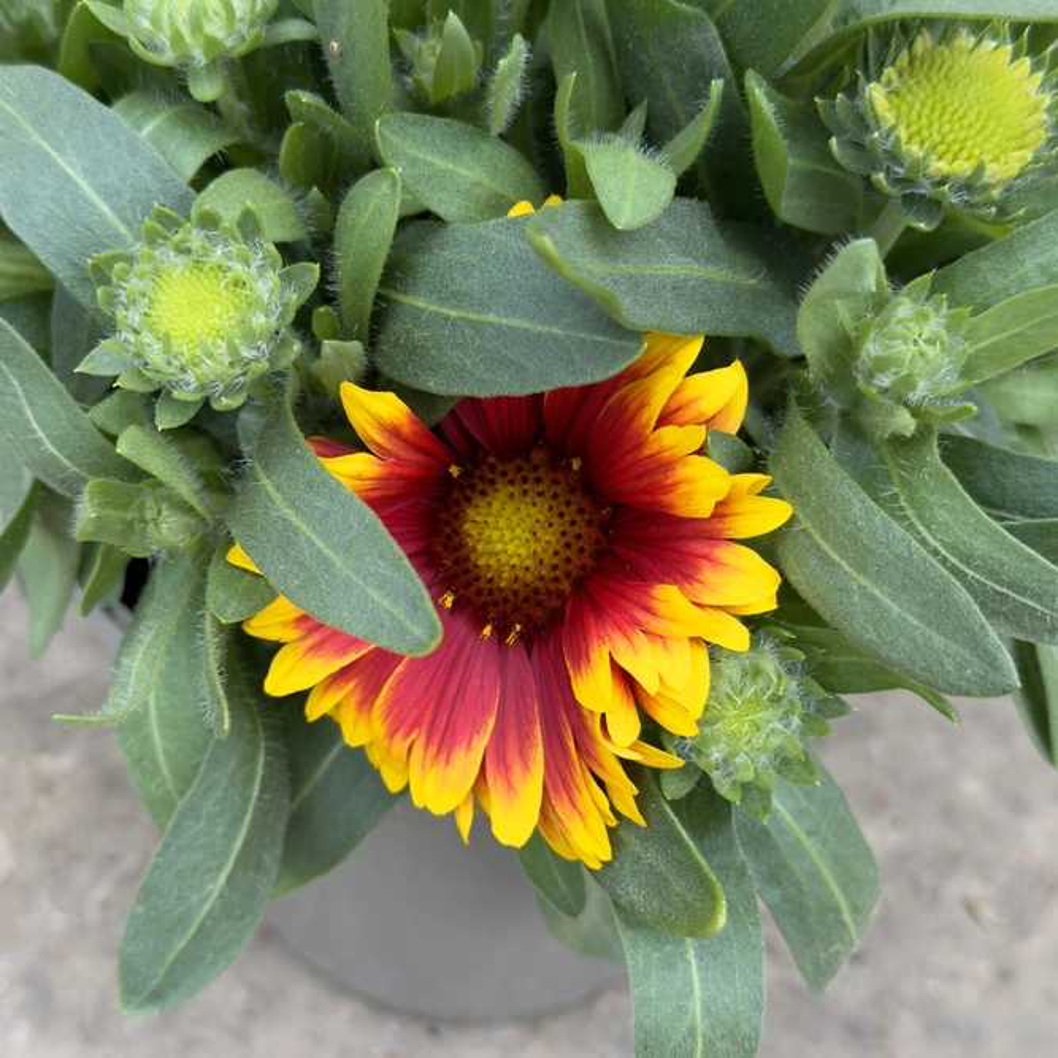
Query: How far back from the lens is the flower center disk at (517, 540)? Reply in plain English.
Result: The flower center disk at (517, 540) is at a depth of 28.7 centimetres.
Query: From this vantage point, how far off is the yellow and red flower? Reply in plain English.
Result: From the viewpoint of this photo, the yellow and red flower is 28.5 centimetres away.
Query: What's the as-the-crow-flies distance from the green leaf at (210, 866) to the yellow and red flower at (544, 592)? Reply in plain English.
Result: In the real scene, the green leaf at (210, 866) and the yellow and red flower at (544, 592) are separated by 7.1 centimetres, point to point.
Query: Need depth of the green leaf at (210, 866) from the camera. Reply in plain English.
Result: The green leaf at (210, 866) appears at a camera distance of 29.2 centimetres.
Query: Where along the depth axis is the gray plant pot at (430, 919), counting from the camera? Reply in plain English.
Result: Measured from the camera, the gray plant pot at (430, 919) is 38.0 centimetres away.
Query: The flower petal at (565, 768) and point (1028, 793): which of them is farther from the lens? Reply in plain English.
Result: Between point (1028, 793) and the flower petal at (565, 768), the one that lies farther from the camera is point (1028, 793).
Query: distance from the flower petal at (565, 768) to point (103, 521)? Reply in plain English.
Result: The real-world distance between the flower petal at (565, 768) and point (103, 521) is approximately 7.6 centimetres.
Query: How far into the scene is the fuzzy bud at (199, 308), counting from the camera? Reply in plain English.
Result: Looking through the camera, the fuzzy bud at (199, 308) is about 24.2 centimetres away.
